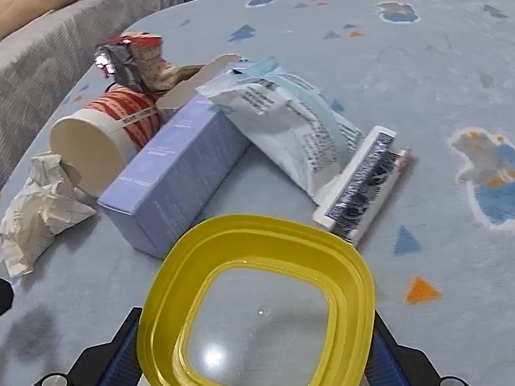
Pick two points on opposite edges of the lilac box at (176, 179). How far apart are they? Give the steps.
Actual size: about 5.1 cm
Edge pixels: (142, 149), (205, 204)
Size in pixels = sqrt((205 - 142)^2 + (204 - 149)^2) = 84 px
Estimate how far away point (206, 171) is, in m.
0.216
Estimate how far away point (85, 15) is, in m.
0.770
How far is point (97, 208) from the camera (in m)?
0.251
